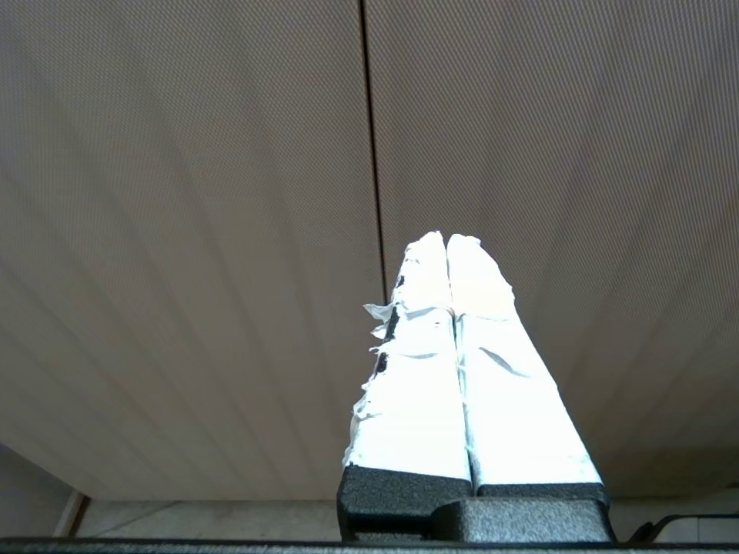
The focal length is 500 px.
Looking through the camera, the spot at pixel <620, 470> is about 56.1 cm away.
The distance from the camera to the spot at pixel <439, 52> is 20.7 cm.
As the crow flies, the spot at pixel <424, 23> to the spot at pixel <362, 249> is 13.4 cm.
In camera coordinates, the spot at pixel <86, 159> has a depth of 26.2 cm.
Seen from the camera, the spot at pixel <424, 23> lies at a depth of 19.8 cm.
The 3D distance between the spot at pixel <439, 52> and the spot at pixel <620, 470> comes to 54.6 cm.
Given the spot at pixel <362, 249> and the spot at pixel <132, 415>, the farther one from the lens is the spot at pixel <132, 415>.
